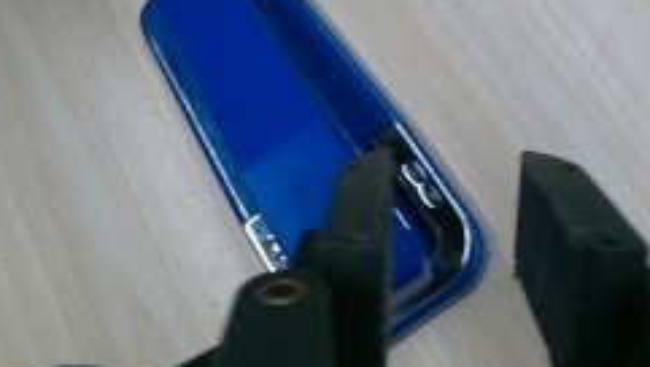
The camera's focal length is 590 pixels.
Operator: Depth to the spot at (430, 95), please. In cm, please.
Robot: The spot at (430, 95) sits about 18.1 centimeters away.
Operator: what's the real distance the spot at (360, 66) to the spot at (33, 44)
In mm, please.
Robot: It comes to 118 millimeters.
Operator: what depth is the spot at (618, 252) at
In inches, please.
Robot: It's roughly 2.7 inches from the lens.
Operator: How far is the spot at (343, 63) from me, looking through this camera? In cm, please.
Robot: Its depth is about 17.9 centimeters.
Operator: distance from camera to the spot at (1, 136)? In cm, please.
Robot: Estimated at 21.5 centimeters.
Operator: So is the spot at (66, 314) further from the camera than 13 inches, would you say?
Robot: No
